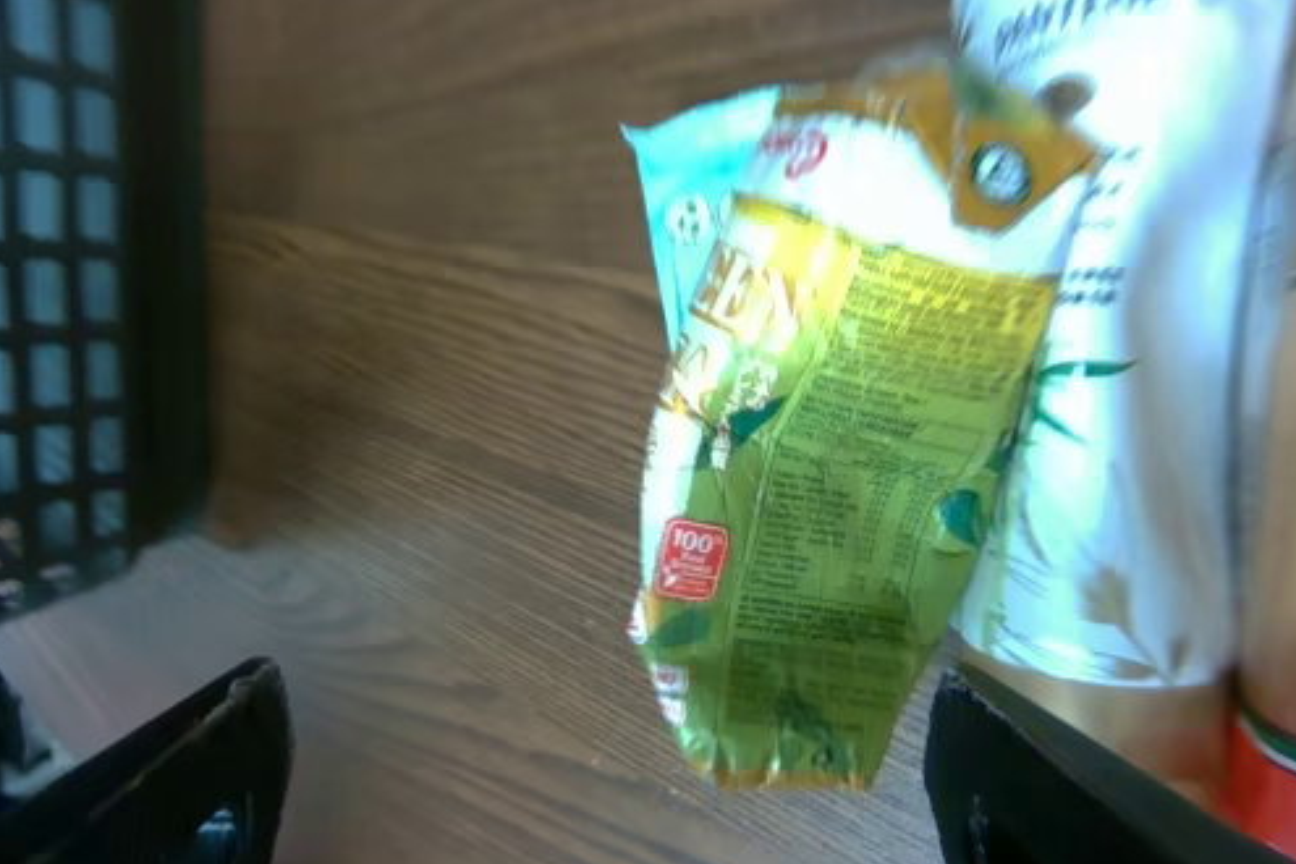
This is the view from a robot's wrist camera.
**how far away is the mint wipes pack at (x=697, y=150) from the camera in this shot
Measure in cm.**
21.5 cm.

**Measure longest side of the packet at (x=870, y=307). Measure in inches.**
5.1 in.

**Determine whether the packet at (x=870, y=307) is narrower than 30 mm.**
No.

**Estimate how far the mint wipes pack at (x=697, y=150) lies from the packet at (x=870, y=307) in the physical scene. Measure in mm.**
91 mm.

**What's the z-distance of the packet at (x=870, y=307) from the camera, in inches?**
5.5 in.

